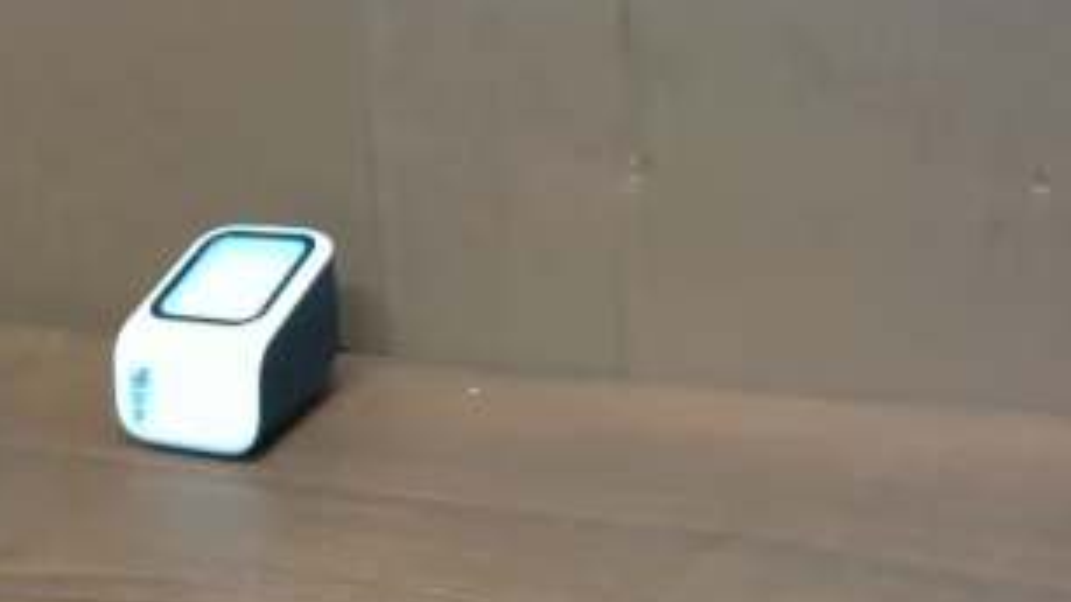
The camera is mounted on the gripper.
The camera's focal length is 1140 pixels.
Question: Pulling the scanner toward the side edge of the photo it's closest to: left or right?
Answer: Left

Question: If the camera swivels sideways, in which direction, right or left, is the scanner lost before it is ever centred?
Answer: Right

